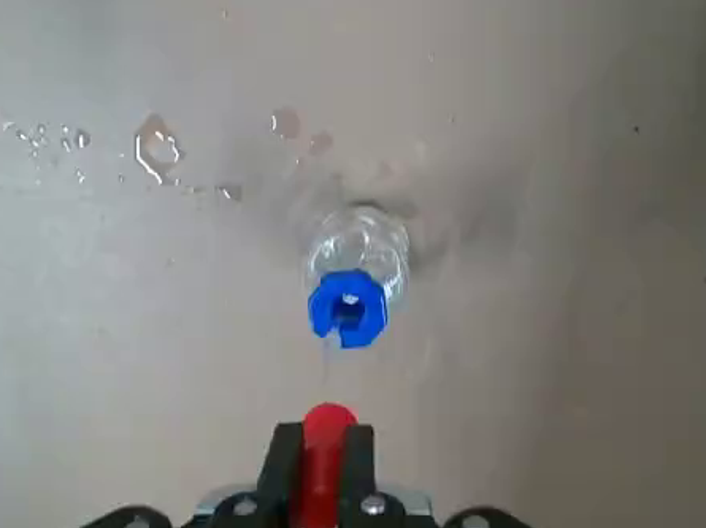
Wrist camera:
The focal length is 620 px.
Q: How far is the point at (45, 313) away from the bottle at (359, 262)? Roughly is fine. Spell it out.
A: Twenty-three centimetres
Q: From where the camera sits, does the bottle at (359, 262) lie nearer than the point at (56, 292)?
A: Yes
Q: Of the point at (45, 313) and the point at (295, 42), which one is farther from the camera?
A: The point at (45, 313)
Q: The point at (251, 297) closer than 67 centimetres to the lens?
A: Yes
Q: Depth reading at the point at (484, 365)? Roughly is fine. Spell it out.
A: Thirty-nine centimetres
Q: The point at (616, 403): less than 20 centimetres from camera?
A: No
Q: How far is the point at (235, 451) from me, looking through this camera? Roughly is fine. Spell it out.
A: Forty-two centimetres
